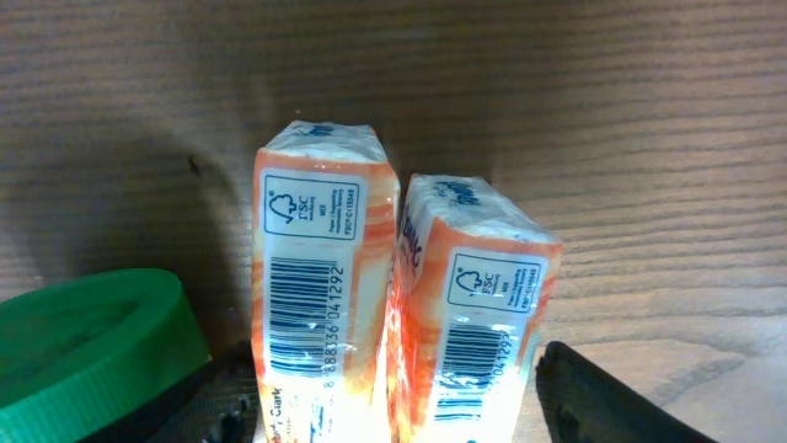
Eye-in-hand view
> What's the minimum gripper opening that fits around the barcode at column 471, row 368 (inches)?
0.4 inches.
